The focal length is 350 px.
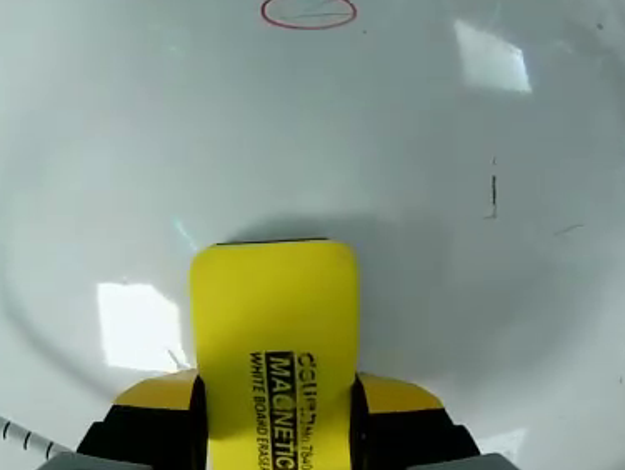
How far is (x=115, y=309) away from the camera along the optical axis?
0.122 meters

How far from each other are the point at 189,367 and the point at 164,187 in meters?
0.070

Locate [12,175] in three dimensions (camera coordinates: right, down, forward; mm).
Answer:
(-141, -27, 120)

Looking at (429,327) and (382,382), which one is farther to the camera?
(429,327)

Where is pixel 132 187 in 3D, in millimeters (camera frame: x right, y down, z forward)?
(-70, -18, 123)

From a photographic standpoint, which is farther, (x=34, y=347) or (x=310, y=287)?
(x=34, y=347)

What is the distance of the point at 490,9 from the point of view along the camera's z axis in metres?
0.131

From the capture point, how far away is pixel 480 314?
128 millimetres

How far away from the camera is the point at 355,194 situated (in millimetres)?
127

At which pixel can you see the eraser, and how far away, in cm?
[274,350], 9.2 cm

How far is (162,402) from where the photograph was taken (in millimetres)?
76

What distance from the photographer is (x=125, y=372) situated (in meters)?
0.122

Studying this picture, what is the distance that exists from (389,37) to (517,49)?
0.068m

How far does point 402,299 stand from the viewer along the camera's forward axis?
127mm

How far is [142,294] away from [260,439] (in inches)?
2.79

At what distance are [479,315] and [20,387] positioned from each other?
216 millimetres

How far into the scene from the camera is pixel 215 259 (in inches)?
3.65
